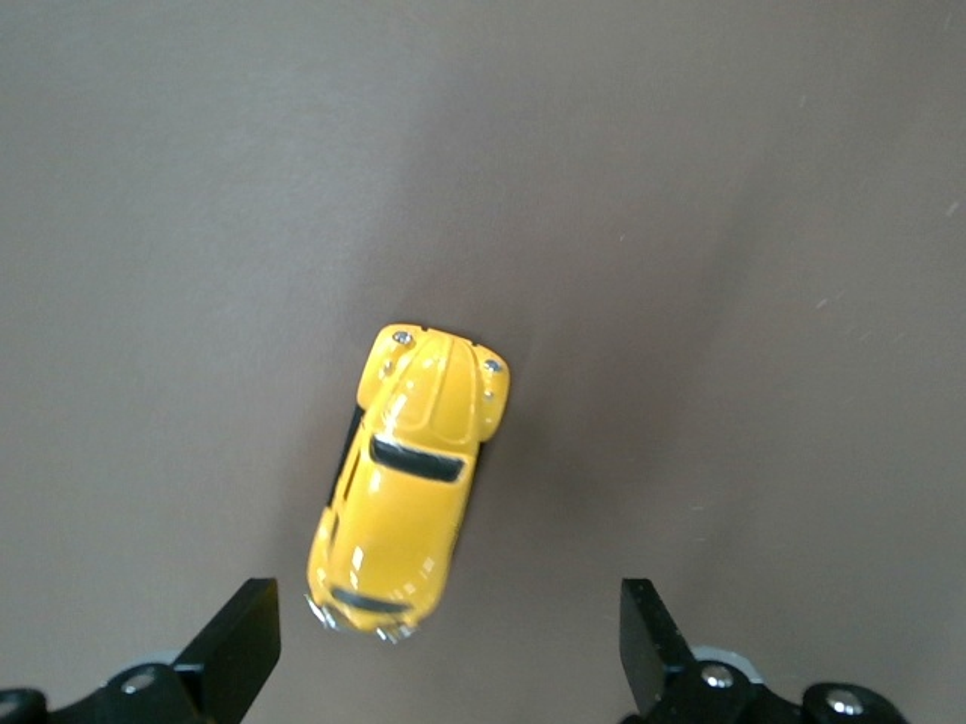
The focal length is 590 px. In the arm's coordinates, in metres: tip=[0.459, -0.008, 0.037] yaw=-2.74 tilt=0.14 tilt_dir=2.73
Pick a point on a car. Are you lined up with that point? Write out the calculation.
Car: pixel (408, 483)
Where the gripper would land: (448, 555)
Error right in the image ≈ -0.012 m
Error up in the image ≈ 0.026 m
Image right, in the arm's axes = (cos(yaw), sin(yaw)) = (cos(-2.74), sin(-2.74)) = (-0.920, -0.391)
Image up, in the arm's axes = (-sin(yaw), cos(yaw)) = (0.391, -0.920)
Move = error right × image right + error up × image up = -0.012 × (-0.920, -0.391) + 0.026 × (0.391, -0.920) = (0.021, -0.019) m
New position = tip + move = (0.459, -0.008) + (0.021, -0.019) = (0.480, -0.027) m
Length of the move = √(0.021² + (-0.019)²) = 0.028 m
Lined up (within 0.02 m)? 0.028 ≥ 0.02, so no
